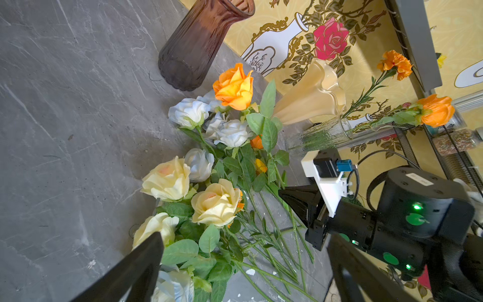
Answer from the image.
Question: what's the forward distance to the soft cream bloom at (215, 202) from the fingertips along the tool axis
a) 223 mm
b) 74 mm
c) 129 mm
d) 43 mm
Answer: c

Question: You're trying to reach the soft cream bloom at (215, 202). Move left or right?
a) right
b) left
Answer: b

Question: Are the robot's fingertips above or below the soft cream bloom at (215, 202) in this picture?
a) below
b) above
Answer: a

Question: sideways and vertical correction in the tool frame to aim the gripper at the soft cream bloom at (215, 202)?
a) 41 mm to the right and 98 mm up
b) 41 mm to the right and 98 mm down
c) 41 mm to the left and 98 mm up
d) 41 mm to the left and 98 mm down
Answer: d

